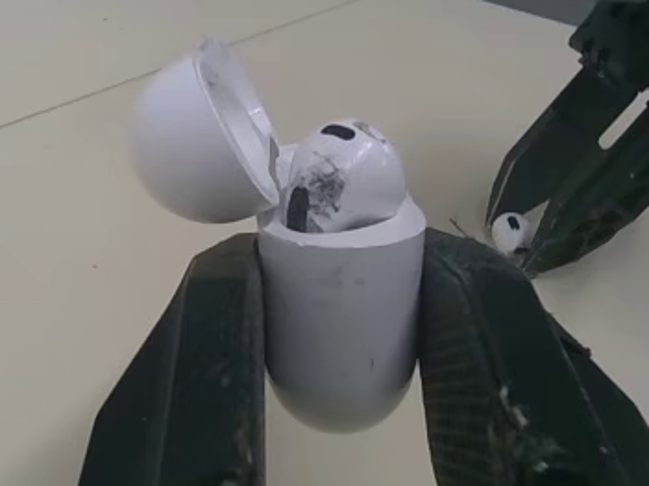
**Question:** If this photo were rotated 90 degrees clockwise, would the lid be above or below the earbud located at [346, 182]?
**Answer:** Above

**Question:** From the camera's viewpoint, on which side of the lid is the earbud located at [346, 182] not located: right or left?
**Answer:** Left

